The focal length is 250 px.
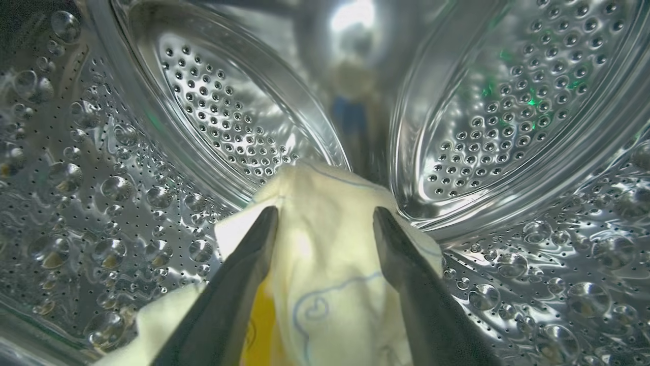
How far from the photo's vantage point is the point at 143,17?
0.216m

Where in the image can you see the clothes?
(325,274)
